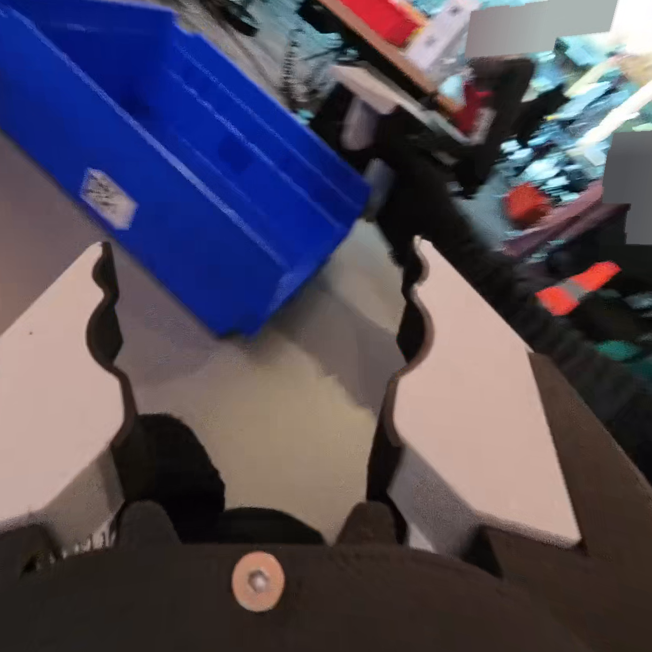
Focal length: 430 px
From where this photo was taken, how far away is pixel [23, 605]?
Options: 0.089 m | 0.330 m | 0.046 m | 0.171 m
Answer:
0.046 m
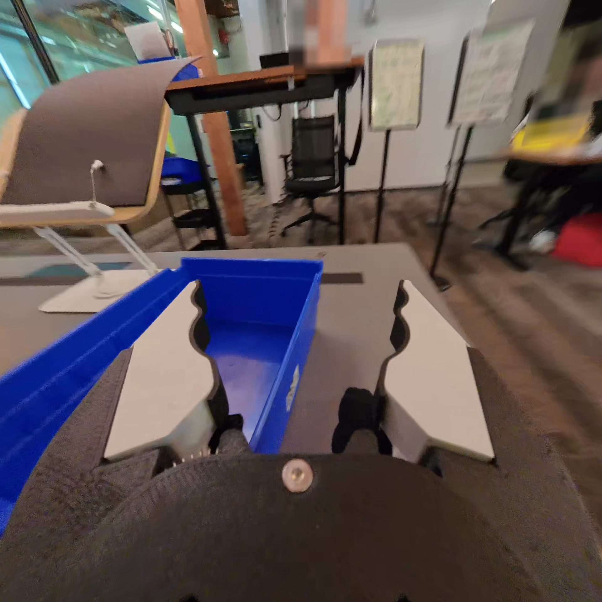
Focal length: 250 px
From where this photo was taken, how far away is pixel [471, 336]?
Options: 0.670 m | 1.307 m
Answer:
1.307 m
